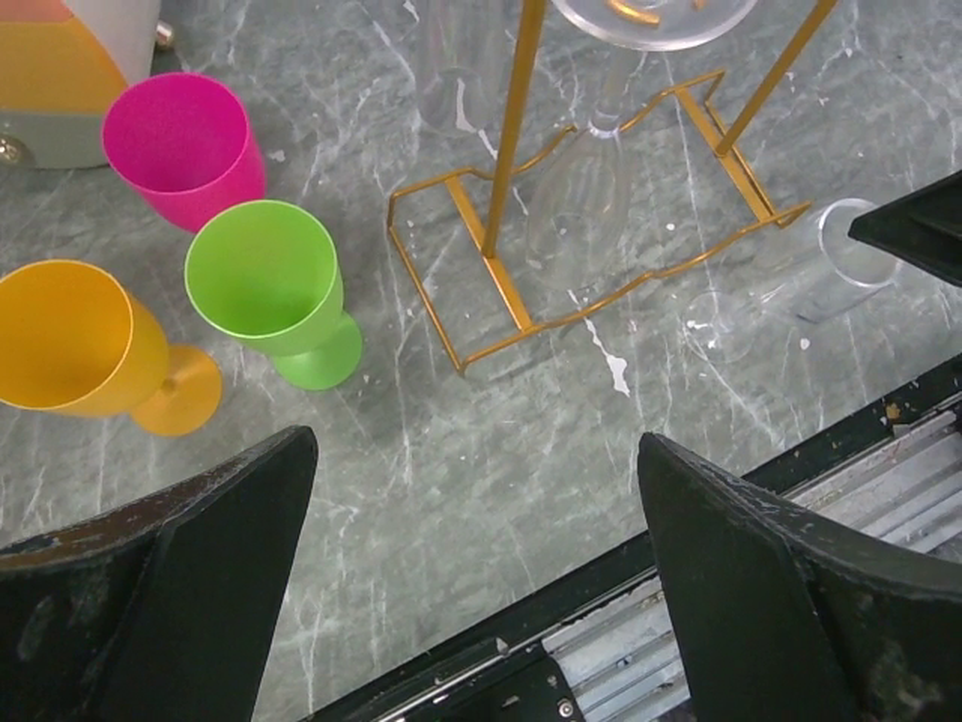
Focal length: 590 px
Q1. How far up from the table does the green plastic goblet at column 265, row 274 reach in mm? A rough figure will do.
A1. 165 mm

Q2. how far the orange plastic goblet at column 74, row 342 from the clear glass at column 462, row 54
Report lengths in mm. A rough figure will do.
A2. 424 mm

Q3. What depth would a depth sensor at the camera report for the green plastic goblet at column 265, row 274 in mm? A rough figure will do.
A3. 390 mm

